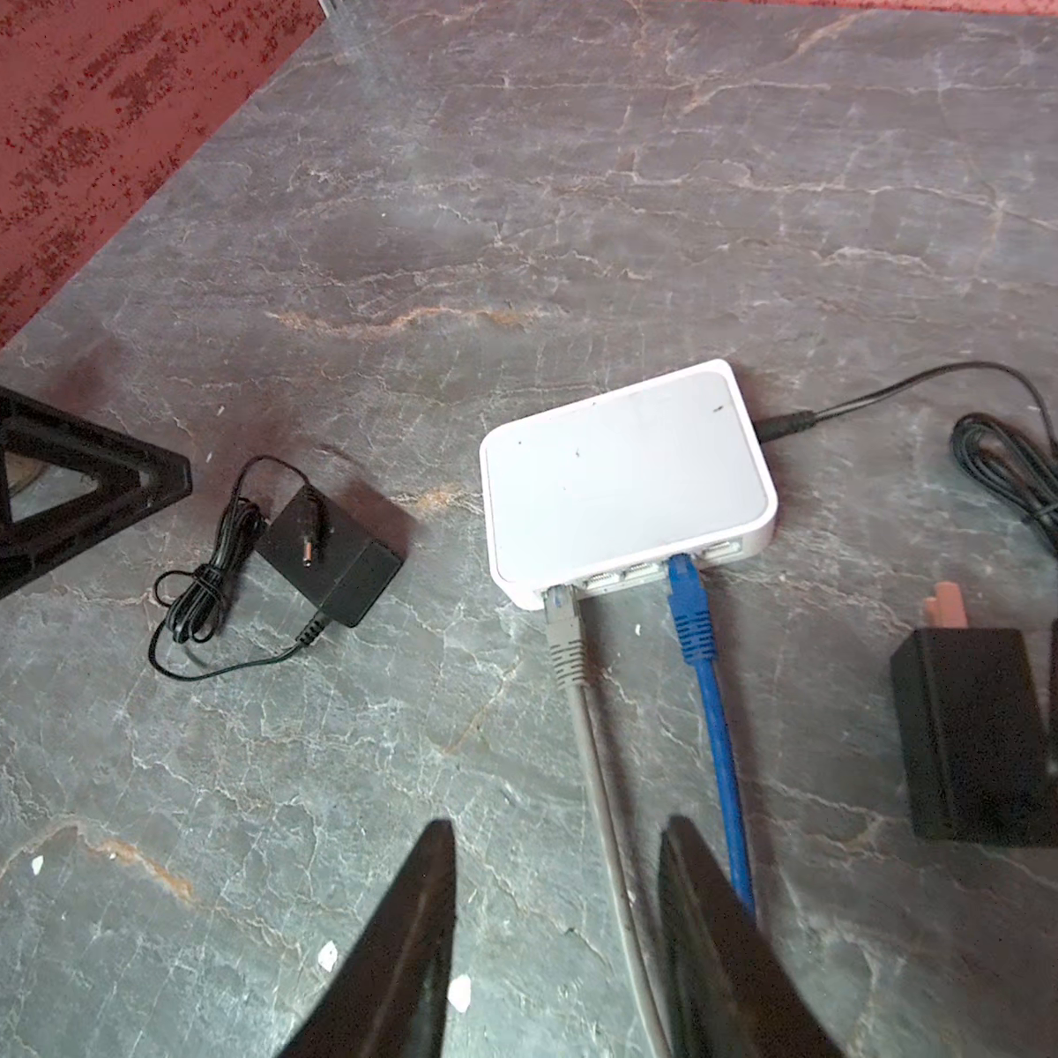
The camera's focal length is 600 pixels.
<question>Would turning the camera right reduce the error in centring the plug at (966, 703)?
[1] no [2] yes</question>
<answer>2</answer>
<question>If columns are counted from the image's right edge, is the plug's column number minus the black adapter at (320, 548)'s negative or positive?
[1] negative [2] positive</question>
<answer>1</answer>
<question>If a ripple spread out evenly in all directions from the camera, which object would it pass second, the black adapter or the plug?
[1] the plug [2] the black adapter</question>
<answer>2</answer>
